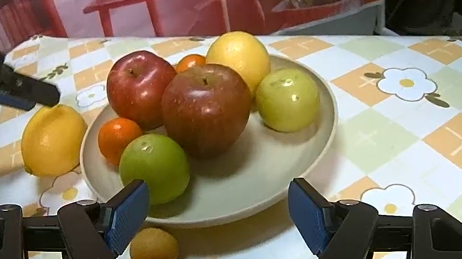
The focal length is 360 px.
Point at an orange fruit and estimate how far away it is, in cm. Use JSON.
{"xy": [118, 133], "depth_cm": 25.8}
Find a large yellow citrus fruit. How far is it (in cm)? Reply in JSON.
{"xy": [54, 133], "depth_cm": 25.7}
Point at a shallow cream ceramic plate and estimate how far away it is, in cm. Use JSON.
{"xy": [230, 186], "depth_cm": 23.5}
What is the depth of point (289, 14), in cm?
105.5
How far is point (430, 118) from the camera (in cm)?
24.8
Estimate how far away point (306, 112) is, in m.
0.25
